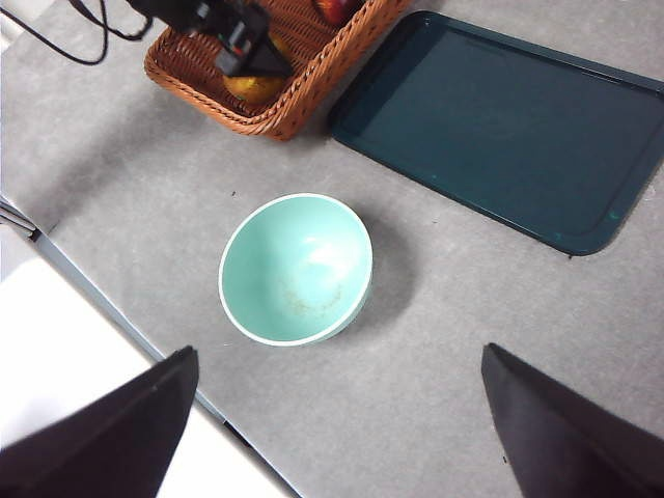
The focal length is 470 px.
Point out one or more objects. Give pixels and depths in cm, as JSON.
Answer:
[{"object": "bowl", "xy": [296, 270], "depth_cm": 39.9}, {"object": "dark flat tray", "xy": [498, 125], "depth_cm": 40.1}]

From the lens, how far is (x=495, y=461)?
1.015 feet

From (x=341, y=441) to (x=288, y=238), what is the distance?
0.536ft

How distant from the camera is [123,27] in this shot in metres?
0.613

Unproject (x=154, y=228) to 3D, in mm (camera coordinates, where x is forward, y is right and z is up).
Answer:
(468, -186, 19)

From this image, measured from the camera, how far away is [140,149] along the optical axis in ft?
1.694

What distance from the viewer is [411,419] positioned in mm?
333

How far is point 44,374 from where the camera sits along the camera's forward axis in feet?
1.426

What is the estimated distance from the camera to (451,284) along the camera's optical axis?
36.2 cm

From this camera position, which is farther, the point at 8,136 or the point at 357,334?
the point at 8,136

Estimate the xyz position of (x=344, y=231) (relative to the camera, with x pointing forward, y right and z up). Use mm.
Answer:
(377, 4, 13)

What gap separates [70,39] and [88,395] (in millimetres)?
493

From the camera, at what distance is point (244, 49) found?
408 mm

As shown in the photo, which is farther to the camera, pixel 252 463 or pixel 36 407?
pixel 36 407

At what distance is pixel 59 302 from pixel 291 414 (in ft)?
0.888

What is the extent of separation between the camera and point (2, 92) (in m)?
0.635
